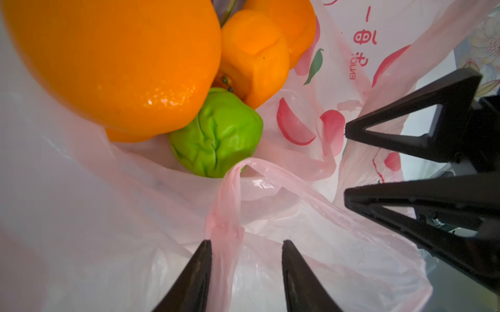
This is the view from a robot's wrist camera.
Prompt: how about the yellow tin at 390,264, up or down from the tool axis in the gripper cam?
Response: not in this picture

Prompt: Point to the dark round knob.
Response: no dark round knob in view

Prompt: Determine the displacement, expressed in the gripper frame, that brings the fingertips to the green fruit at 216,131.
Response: left 1.8 centimetres, then up 4.8 centimetres, then forward 4.5 centimetres

